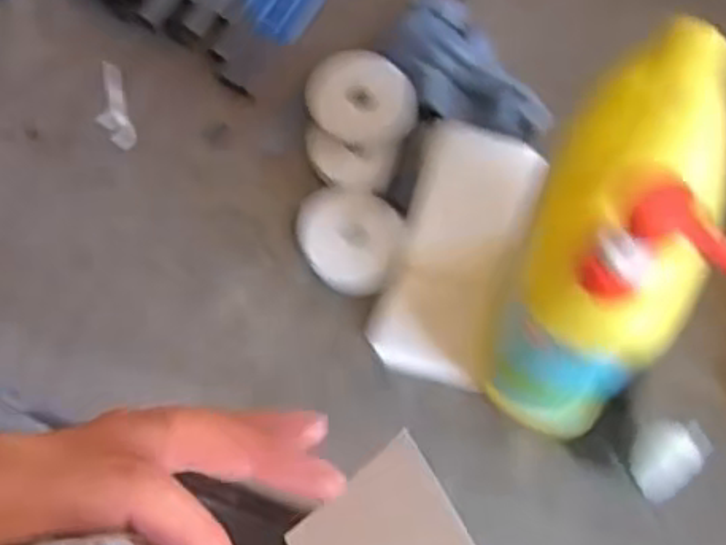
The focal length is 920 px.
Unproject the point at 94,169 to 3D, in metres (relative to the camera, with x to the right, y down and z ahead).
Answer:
(-0.179, -0.069, 0.610)

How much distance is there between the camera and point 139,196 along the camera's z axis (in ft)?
1.98

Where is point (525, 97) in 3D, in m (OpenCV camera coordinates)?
(0.111, -0.120, 0.628)

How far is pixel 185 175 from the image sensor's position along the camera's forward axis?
24.14 inches

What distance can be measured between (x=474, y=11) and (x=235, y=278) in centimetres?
28.5

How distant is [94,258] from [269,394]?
0.14 m

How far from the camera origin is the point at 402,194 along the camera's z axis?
23.61 inches

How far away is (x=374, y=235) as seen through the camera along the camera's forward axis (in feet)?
1.92

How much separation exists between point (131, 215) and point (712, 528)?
1.314 ft

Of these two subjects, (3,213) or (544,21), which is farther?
(544,21)

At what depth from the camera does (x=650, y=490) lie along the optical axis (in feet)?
1.75

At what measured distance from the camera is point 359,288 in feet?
1.92

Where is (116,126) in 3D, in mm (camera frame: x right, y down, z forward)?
(-169, -100, 625)

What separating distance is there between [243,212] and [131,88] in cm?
12.7

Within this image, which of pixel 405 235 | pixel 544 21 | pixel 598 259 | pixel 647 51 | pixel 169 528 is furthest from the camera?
pixel 544 21

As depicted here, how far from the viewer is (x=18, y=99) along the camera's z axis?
627 millimetres

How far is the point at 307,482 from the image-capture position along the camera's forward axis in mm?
264

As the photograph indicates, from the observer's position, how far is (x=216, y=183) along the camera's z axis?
24.13 inches

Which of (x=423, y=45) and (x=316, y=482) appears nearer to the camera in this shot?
(x=316, y=482)

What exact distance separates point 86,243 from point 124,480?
364 millimetres

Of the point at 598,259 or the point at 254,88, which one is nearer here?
the point at 598,259

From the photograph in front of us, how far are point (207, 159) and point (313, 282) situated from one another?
115 mm

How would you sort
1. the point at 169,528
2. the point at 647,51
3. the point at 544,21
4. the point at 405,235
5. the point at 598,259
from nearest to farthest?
the point at 169,528 < the point at 598,259 < the point at 647,51 < the point at 405,235 < the point at 544,21
